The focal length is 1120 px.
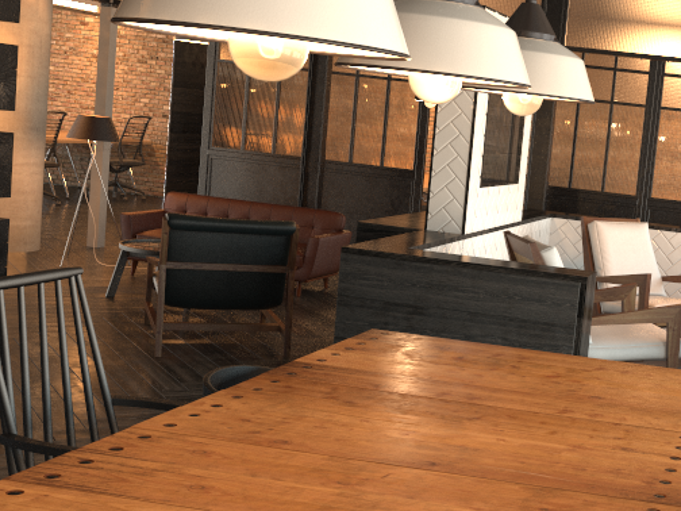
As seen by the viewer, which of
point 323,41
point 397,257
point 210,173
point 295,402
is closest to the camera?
point 323,41

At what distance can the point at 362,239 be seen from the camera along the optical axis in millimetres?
6713

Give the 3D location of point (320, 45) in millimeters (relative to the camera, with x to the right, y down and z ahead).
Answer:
(-24, -302, 1690)

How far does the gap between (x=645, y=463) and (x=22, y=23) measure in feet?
28.1

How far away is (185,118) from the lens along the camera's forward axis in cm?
1636

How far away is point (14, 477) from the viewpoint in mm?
2174

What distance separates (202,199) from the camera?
9.72 meters

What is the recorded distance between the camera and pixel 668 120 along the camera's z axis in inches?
389

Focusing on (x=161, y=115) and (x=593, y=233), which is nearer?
(x=593, y=233)

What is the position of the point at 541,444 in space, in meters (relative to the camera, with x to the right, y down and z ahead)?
(0.44, 0.42, 2.47)

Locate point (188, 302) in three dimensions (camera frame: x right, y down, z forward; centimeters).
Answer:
(-81, 26, 687)

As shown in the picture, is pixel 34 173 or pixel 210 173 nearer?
pixel 34 173

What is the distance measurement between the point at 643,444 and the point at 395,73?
3.28 feet

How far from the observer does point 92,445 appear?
2.38 meters

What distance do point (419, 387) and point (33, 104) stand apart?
783 cm

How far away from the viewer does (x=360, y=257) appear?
215 inches

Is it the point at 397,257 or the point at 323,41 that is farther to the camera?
the point at 397,257

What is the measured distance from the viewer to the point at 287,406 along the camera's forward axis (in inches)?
107

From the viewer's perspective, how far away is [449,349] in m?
3.44

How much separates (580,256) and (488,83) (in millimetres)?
6412

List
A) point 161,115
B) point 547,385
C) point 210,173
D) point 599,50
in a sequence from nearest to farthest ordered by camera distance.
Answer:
point 547,385 < point 599,50 < point 210,173 < point 161,115

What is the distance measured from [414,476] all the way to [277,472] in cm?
25

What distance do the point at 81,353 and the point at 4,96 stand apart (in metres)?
2.84
